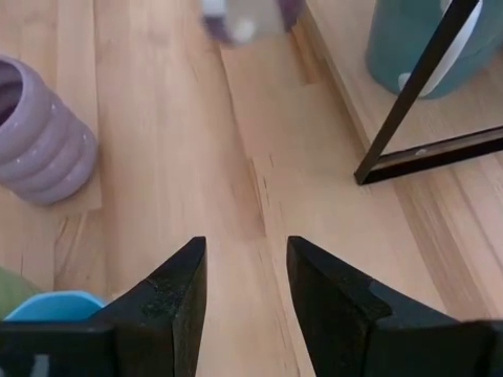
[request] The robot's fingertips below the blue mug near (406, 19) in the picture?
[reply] Yep.
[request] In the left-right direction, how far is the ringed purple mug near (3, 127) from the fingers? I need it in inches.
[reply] Compared with the fingertips, the ringed purple mug near (3, 127) sits off to the side by 6.1 in to the left.
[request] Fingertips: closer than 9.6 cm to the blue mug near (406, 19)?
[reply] nope
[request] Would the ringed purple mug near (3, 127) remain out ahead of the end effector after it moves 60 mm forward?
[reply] yep
